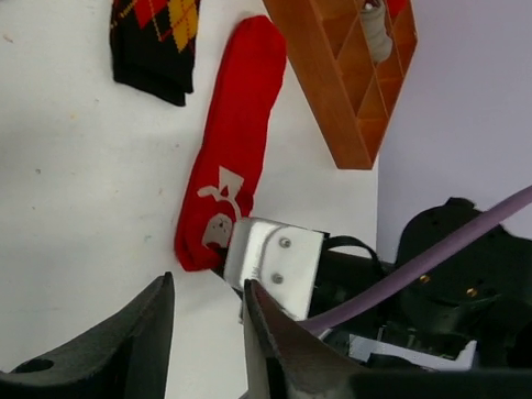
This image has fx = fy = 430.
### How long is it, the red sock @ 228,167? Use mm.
My estimate is 243 millimeters.

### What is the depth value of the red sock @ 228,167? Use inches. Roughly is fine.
Maybe 15 inches.

